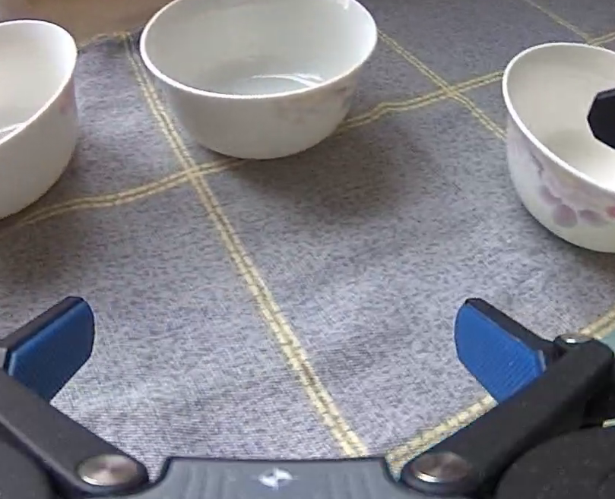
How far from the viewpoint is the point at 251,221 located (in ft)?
0.806

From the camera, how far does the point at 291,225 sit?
9.67 inches

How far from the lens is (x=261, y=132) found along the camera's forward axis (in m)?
0.234

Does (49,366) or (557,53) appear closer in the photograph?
(49,366)

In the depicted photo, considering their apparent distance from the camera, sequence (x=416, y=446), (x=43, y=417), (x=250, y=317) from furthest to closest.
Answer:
(x=250, y=317), (x=416, y=446), (x=43, y=417)

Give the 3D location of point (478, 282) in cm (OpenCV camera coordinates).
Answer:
(7.1, 1.5, 22.9)

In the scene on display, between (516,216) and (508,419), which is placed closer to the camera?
(508,419)

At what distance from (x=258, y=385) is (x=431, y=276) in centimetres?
8.4

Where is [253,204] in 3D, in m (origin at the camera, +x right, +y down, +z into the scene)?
(-0.024, -0.020, 0.252)

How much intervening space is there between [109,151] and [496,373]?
0.217 metres

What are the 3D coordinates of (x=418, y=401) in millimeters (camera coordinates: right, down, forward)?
(40, 55, 196)

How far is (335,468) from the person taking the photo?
0.202 ft

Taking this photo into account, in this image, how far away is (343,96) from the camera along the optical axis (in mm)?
240

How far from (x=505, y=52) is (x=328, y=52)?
0.462ft

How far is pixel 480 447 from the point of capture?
68 millimetres

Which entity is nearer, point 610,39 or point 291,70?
point 291,70

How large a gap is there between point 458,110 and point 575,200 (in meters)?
0.118

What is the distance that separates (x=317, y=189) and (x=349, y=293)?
58mm

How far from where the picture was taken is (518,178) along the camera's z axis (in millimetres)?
231

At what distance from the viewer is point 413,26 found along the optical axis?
0.360 m

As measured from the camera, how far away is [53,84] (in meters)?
0.248

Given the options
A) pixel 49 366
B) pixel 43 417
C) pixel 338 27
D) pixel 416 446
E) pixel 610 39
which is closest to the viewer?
pixel 43 417

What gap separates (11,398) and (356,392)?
138 millimetres
